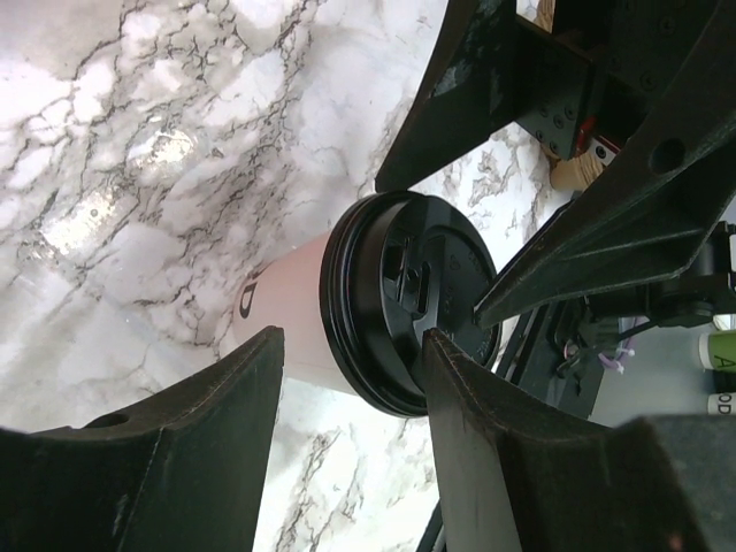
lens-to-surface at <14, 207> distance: 19 cm.
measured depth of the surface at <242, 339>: 24 cm.
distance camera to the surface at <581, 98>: 18 cm.
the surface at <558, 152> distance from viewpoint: 21 cm.
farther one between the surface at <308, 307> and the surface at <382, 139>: The surface at <382, 139>.
